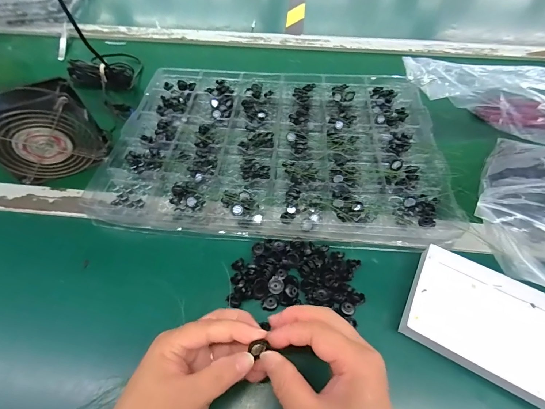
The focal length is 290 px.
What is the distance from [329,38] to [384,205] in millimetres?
446

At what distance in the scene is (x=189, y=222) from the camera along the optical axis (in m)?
0.366

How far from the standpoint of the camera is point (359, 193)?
14.74 inches

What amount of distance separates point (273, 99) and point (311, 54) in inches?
8.58

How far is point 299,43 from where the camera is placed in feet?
2.038

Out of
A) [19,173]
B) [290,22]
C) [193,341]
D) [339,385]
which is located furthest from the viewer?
[290,22]

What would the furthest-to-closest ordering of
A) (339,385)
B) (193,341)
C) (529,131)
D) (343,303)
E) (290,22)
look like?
(290,22) > (529,131) > (343,303) > (193,341) > (339,385)

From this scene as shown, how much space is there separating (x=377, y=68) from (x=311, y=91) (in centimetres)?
21.5

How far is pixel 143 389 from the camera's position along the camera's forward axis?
0.199m

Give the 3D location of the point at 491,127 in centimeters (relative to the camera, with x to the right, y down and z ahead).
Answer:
(36.2, -12.8, 47.7)

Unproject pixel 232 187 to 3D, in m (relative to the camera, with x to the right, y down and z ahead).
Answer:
(-0.054, -0.023, 0.394)

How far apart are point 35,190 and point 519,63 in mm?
860

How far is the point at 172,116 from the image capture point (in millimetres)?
470

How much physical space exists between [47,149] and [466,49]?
2.523ft

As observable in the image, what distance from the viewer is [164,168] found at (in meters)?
0.396

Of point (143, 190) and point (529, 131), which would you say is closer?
point (143, 190)

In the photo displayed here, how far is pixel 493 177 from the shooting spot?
0.333m

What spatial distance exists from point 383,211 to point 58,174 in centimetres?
44.8

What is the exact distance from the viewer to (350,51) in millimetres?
614

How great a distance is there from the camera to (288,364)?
0.199 m

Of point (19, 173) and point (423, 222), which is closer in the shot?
point (423, 222)

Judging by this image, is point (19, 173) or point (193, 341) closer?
point (193, 341)

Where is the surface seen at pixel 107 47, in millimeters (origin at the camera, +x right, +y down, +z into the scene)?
(-360, -343, 642)
